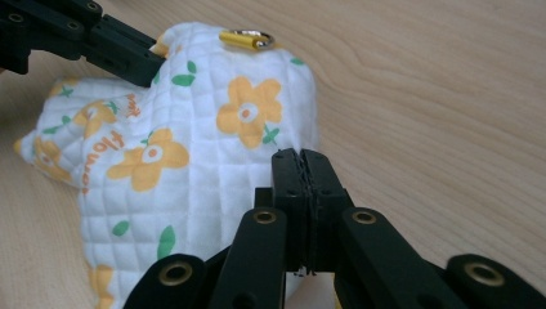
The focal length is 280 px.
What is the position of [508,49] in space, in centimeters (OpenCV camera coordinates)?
(14.5, -6.4, 17.1)

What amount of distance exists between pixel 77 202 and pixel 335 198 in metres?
0.161

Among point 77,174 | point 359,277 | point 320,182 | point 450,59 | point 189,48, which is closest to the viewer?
point 359,277

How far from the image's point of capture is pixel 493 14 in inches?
7.39

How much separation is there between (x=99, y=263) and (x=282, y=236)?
0.076 meters

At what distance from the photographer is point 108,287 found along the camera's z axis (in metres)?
0.097

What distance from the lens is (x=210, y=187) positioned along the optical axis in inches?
3.76

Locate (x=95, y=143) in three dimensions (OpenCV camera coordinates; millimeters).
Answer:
(-70, -4, 111)

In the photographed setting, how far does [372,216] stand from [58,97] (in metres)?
0.184

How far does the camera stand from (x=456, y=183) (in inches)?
5.31

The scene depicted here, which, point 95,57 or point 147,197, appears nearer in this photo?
point 147,197

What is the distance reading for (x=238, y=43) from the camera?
0.128 metres

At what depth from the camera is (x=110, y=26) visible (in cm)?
15.8

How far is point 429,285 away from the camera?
0.049 metres

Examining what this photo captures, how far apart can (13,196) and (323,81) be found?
21.1 cm

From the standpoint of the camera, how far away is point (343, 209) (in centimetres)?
7.6

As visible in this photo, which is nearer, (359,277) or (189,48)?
(359,277)

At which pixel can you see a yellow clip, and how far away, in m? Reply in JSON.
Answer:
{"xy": [249, 39], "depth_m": 0.125}

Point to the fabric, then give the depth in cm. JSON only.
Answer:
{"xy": [289, 128], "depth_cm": 11.1}
